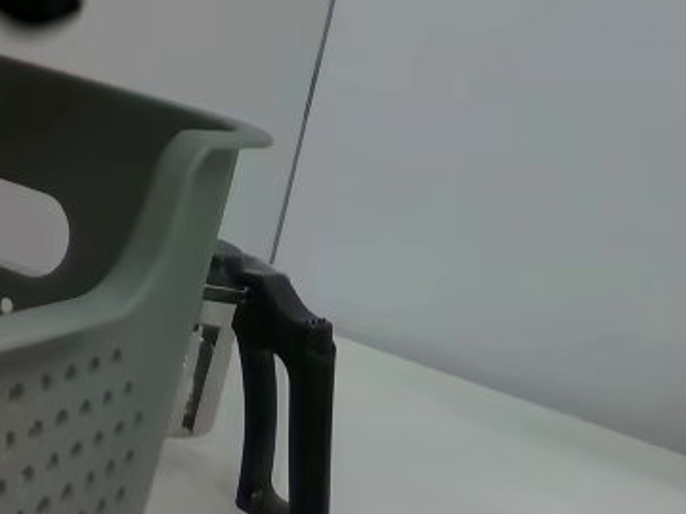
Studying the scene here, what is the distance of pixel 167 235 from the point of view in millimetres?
259

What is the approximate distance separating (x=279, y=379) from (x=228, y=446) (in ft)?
0.215

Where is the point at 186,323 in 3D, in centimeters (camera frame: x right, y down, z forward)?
(-4.1, 1.7, 30.4)

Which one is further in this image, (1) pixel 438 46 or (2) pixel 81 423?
(1) pixel 438 46

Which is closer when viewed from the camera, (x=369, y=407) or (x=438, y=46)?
(x=369, y=407)

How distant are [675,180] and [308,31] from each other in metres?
0.294

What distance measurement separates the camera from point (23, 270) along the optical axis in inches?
14.39

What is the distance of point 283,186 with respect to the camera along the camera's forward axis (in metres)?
0.913

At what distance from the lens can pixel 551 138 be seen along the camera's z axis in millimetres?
841

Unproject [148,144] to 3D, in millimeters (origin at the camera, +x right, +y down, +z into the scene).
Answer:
(-56, -32, 337)

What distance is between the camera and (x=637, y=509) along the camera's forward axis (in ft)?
2.223

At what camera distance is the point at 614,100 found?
82.4 centimetres

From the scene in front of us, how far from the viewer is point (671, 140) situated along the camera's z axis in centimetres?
81.3

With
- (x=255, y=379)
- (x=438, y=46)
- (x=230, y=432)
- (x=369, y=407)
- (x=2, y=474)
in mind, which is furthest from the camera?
(x=438, y=46)

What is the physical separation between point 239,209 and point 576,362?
11.17 inches

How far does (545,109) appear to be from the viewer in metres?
0.841

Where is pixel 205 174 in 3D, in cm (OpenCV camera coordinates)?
(-3.2, -1.9, 27.1)

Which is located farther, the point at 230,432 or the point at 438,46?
the point at 438,46

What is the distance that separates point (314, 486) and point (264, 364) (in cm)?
5.5

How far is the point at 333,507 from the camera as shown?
57.0 centimetres

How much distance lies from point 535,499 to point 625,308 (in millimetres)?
229

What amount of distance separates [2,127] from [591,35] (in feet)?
1.831

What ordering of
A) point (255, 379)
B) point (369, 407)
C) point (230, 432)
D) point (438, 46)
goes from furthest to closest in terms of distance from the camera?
point (438, 46)
point (369, 407)
point (230, 432)
point (255, 379)
